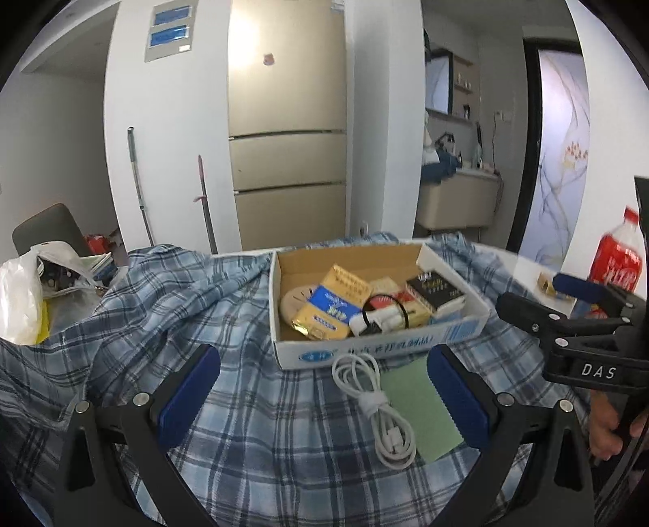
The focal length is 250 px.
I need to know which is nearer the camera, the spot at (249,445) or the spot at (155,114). The spot at (249,445)
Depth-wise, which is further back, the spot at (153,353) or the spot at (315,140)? The spot at (315,140)
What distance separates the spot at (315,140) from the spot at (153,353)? 1.031 m
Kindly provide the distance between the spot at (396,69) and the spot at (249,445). 1.487 m
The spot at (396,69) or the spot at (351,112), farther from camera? The spot at (351,112)
